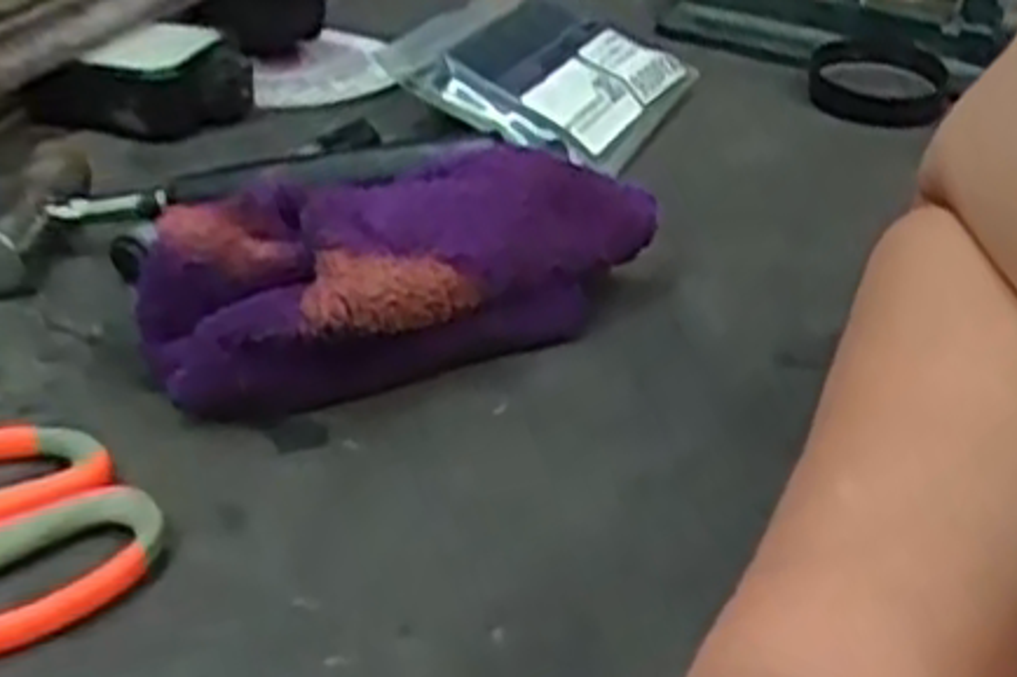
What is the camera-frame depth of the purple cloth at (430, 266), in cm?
46.3
